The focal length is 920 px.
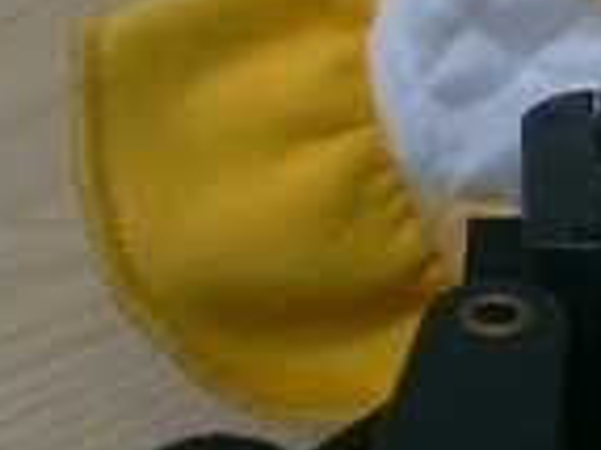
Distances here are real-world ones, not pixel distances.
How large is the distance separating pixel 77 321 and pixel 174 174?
0.062 m

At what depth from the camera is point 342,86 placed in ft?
0.350

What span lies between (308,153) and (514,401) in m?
0.049

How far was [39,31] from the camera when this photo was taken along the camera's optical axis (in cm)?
18.3

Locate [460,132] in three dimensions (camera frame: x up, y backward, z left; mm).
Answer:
(10, -103, -18)

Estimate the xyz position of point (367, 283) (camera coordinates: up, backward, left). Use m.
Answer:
(-0.007, -0.105, -0.008)

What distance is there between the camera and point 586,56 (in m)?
0.106

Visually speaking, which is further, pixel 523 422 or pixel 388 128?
pixel 388 128

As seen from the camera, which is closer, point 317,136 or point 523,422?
point 523,422

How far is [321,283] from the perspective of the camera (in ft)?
0.339

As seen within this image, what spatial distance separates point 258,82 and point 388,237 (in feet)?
0.074

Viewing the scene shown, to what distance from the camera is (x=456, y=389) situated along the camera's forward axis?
0.063m

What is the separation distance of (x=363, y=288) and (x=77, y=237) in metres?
0.072

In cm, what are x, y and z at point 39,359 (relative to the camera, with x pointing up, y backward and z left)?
(-2.0, -15.6, 3.9)

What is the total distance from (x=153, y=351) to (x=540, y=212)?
0.287 feet

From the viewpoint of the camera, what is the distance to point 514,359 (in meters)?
0.065

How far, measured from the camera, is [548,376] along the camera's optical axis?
0.063 meters

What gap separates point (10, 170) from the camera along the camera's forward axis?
17.1 cm

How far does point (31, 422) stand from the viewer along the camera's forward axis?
5.98 inches
